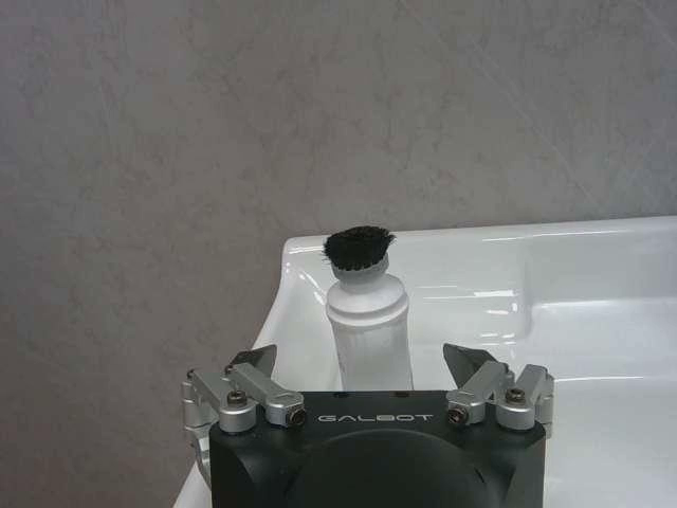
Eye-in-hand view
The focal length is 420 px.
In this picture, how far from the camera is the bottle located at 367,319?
0.178 m, roughly.

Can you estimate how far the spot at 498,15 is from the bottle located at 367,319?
The distance is about 0.265 m.

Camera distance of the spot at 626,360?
The camera is 0.304 m from the spot at 626,360.

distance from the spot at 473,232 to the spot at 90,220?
Around 0.382 m.

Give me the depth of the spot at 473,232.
Depth: 0.370 m.

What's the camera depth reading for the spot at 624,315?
Somewhere near 0.345 m.

